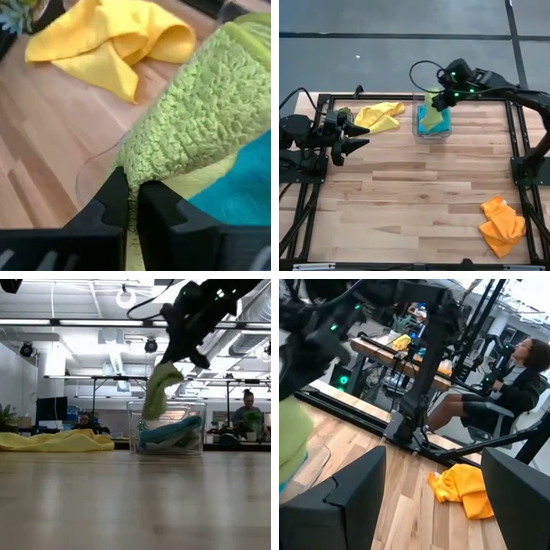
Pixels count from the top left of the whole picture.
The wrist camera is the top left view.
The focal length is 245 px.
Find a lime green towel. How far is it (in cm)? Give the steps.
Location: (128, 175)
Edge pixels: (174, 77), (237, 151)
Apparent span = √((237 − 174)² + (151 − 77)²) = 97 px
Actual span ≈ 3.7 cm
Depth = focal length × actual span ÷ apparent span = 245 × 3.7 ÷ 97 = 9.3 cm
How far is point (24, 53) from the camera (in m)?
0.489
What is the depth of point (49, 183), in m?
0.397
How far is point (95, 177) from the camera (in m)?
0.356
